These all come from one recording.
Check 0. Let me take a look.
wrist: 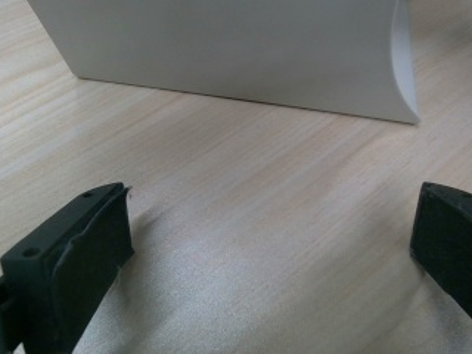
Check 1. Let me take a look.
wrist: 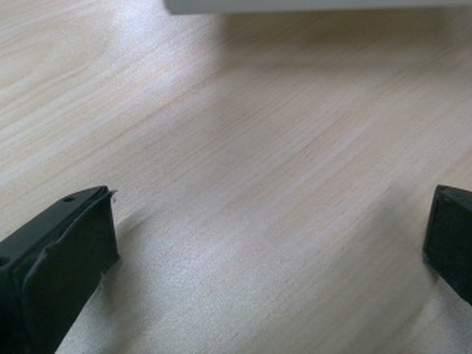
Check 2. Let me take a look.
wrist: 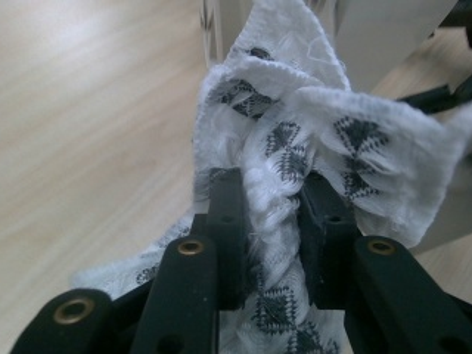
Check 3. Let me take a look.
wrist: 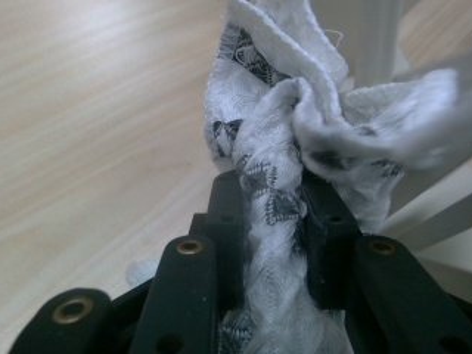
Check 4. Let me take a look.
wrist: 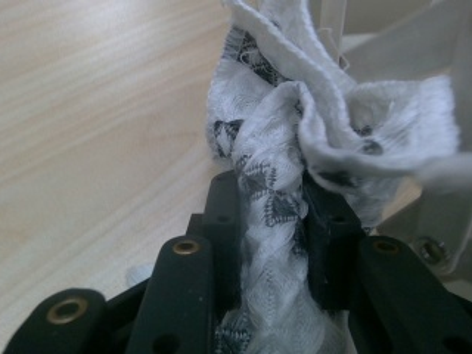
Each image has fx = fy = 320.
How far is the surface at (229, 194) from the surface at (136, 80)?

4.2 inches

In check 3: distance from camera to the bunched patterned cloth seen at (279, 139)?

3.8 inches

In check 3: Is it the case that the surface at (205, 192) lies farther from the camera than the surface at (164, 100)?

No

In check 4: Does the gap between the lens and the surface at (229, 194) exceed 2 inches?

Yes

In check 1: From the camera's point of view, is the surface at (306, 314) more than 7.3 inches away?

No

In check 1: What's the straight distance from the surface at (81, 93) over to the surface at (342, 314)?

4.9 inches

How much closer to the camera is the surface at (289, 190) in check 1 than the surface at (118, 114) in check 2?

5.5 inches

